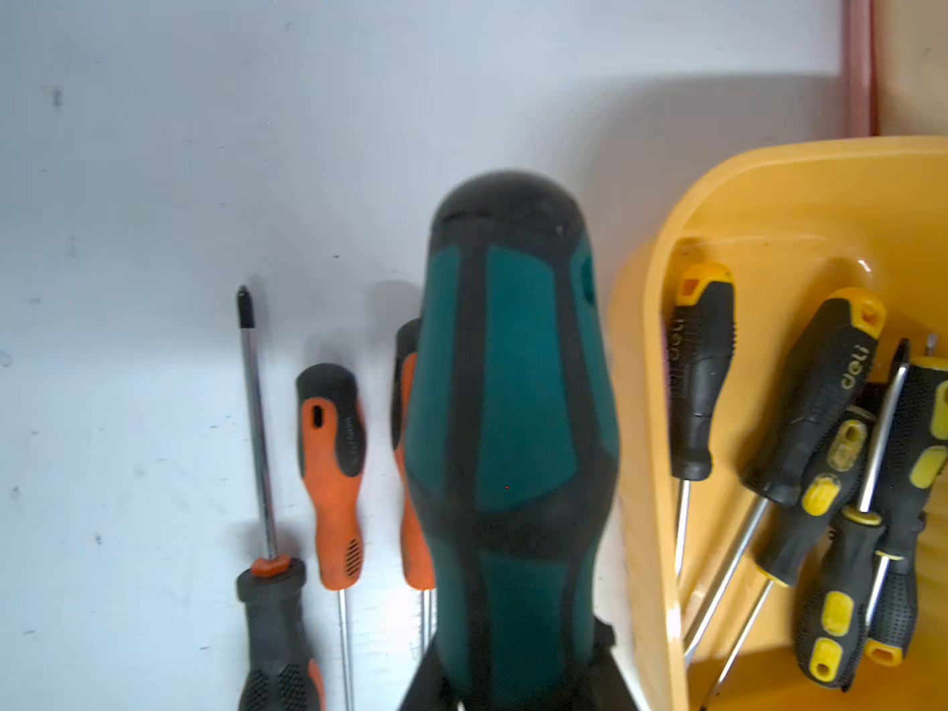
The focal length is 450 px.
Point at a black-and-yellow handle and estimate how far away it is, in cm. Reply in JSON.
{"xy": [927, 425], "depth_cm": 18.6}
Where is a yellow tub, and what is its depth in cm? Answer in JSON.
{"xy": [918, 218], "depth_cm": 18.7}
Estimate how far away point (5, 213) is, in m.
0.165
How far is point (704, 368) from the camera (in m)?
0.184
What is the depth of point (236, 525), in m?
0.184
